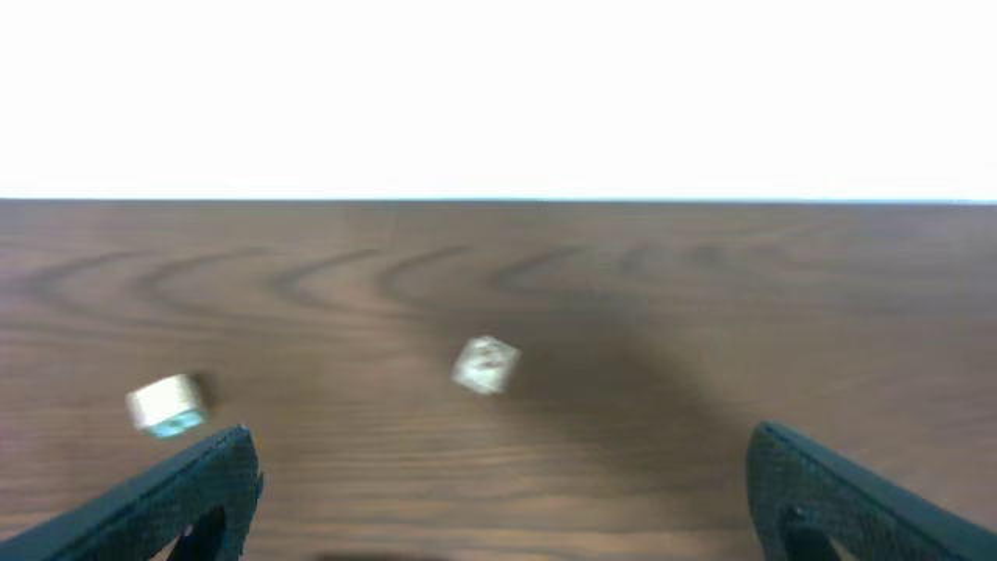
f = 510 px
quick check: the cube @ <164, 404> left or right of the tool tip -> Left
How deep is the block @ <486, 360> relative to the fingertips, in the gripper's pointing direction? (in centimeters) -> Approximately 26.9 cm
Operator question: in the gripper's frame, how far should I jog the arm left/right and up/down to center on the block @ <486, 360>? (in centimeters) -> Left: 0.7 cm and down: 15.7 cm
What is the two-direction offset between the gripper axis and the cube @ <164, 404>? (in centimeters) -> Left: 23.4 cm and down: 15.7 cm
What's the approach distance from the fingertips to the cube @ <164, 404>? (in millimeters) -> Approximately 212 mm
